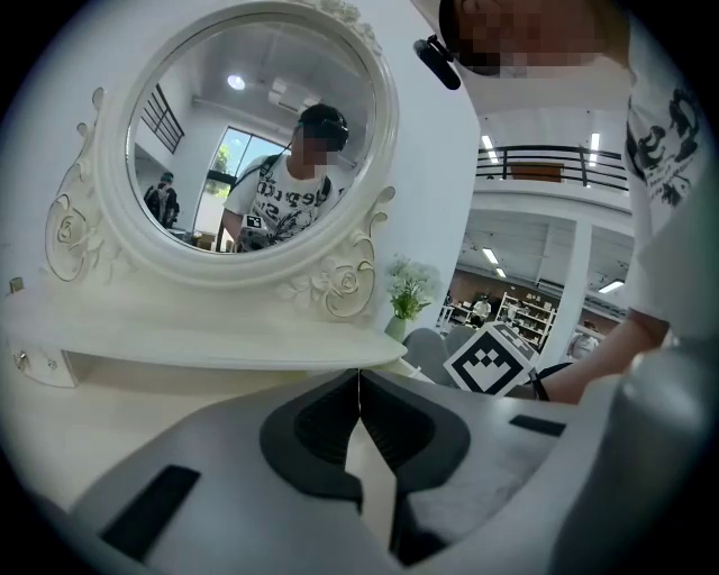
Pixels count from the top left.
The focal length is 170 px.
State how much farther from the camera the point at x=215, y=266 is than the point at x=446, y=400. Along the optical axis, the point at x=215, y=266 is offset behind the point at x=446, y=400 by 14.1cm.
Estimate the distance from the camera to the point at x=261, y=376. The image puts the point at x=261, y=376 at a depth of 22.0cm.
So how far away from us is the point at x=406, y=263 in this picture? From the lens, the point at x=406, y=263 is about 37.1cm away.
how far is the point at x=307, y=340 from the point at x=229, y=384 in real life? Between the point at x=229, y=384 and the point at x=307, y=340, the distance is 14.2cm.
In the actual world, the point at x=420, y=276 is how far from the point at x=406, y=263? The vector from the point at x=420, y=276 to the point at x=406, y=263 has a length of 4.6cm.
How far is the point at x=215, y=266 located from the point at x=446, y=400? The distance of the point at x=215, y=266 from the point at x=446, y=400 is about 29.6cm.
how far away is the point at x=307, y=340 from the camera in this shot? Relative to the camera, the point at x=307, y=340 sits at a depth of 26.5cm.
